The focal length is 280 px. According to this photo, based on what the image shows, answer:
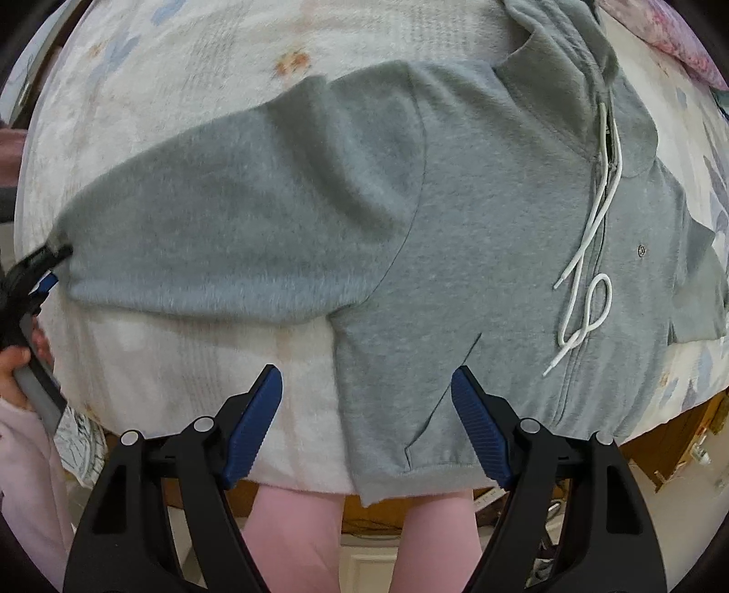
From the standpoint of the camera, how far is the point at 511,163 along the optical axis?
0.198 m

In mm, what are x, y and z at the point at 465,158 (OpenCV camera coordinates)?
(83, -115, 200)

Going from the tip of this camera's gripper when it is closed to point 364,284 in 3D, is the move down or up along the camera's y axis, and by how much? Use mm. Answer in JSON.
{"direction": "up", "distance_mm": 48}

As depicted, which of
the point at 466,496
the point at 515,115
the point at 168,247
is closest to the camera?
the point at 515,115

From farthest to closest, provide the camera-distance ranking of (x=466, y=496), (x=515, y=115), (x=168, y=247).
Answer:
(x=466, y=496)
(x=168, y=247)
(x=515, y=115)

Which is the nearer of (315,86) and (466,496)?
(315,86)

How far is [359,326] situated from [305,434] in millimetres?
138

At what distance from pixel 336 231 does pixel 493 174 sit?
0.464 ft

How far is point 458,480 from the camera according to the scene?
27.9cm

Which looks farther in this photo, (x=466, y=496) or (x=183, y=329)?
(x=466, y=496)

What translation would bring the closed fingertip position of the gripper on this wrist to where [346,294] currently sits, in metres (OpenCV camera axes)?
(-0.016, -0.040, 0.100)

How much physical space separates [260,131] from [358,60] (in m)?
0.109

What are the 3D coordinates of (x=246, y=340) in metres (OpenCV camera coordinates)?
(-0.109, 0.038, 0.246)

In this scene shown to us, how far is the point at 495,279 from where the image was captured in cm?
22.2

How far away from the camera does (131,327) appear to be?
248mm

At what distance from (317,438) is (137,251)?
281mm

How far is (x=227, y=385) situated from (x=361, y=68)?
0.331 m

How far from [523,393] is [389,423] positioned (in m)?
0.142

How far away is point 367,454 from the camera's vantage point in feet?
0.889

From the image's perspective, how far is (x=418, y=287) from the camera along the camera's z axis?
22.6cm

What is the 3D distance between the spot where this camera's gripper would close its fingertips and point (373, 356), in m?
0.113

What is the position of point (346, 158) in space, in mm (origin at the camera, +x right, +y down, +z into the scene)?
(-13, -111, 202)

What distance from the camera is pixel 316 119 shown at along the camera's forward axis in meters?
0.194

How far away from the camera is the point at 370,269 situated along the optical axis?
0.225 meters

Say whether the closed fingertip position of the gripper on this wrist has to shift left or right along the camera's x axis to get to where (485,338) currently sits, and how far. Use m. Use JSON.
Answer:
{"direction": "right", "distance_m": 0.107}

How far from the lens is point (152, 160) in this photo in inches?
8.04

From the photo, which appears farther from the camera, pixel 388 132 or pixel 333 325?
pixel 333 325
